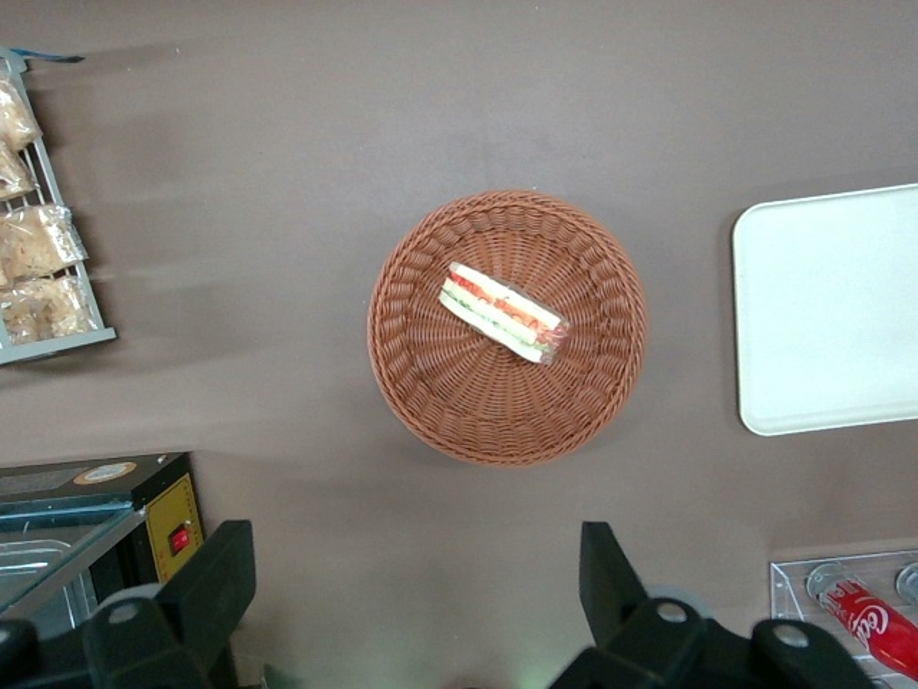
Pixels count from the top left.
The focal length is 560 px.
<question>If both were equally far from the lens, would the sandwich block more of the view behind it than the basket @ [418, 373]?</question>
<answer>no</answer>
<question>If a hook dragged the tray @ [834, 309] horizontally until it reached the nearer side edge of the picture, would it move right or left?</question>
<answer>right</answer>
